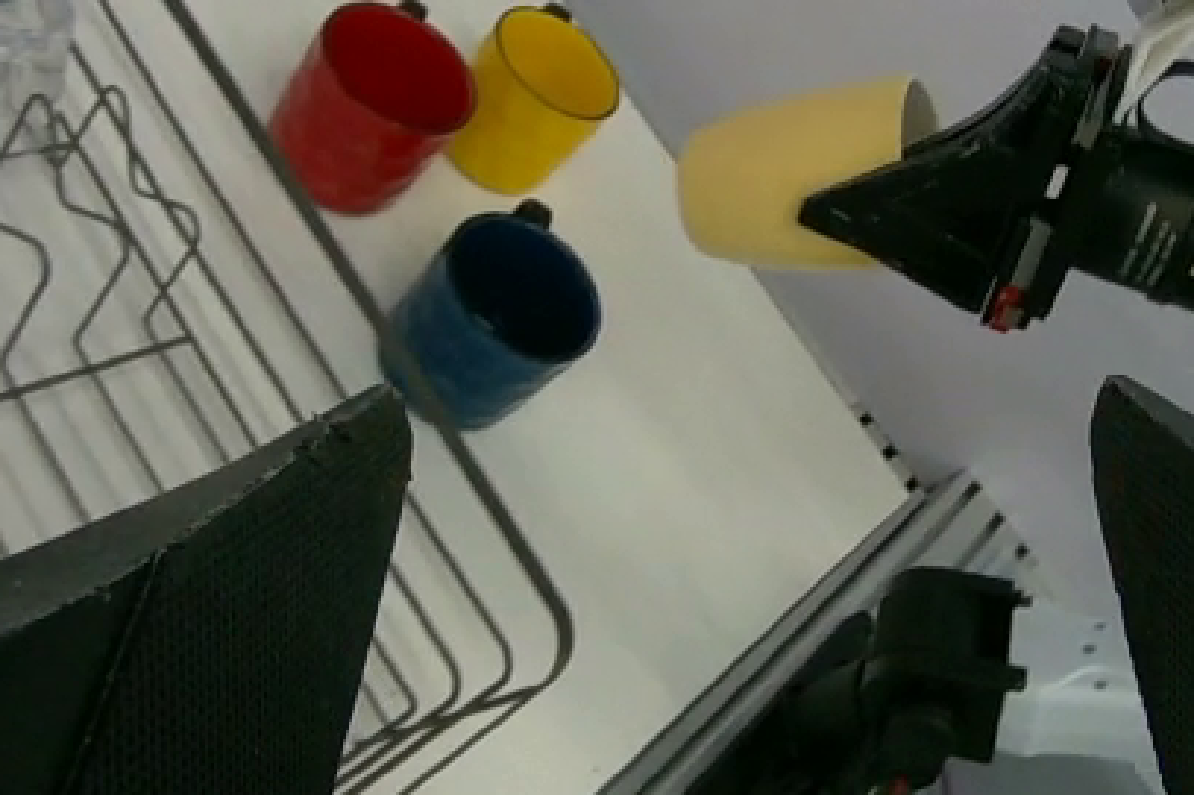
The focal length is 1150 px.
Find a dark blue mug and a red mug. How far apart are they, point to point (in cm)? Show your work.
Dark blue mug: pixel (459, 338), depth: about 54.8 cm
Red mug: pixel (347, 124), depth: about 57.9 cm
Offset in the image plane: about 12.4 cm
Depth offset = 57.9 - 54.8 = 3.1 cm
Distance = sqrt(offset in the image plane^2 + depth offset^2) = sqrt(12.4^2 + 3.1^2) = 12.8 cm
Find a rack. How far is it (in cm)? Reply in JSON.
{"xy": [74, 300], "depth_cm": 50.6}
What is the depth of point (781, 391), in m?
0.804
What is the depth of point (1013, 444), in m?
0.873
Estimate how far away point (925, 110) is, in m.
0.468
